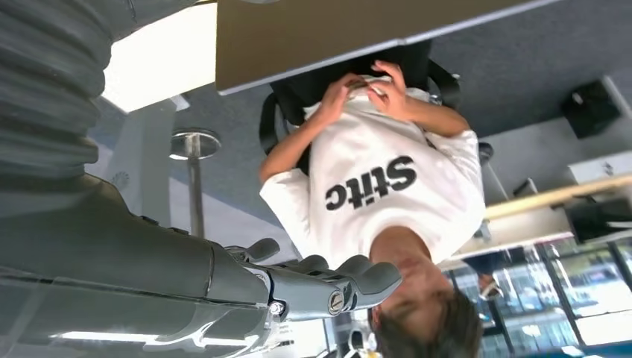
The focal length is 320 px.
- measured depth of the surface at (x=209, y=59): 20.0in
